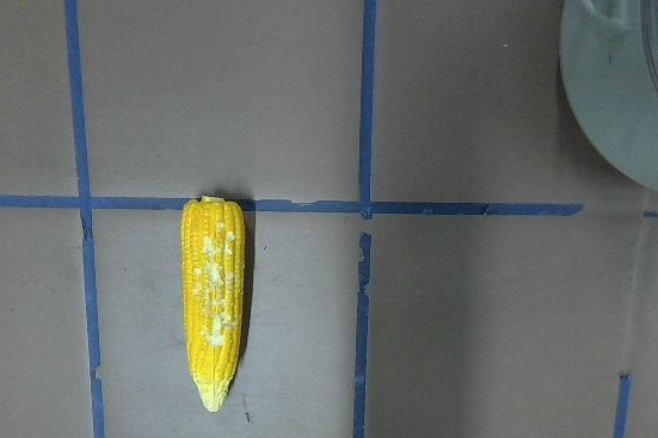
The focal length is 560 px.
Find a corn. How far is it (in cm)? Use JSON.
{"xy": [213, 233], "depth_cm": 43.2}
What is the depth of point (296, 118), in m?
0.46
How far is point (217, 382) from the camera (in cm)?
47.6
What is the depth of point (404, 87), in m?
0.46
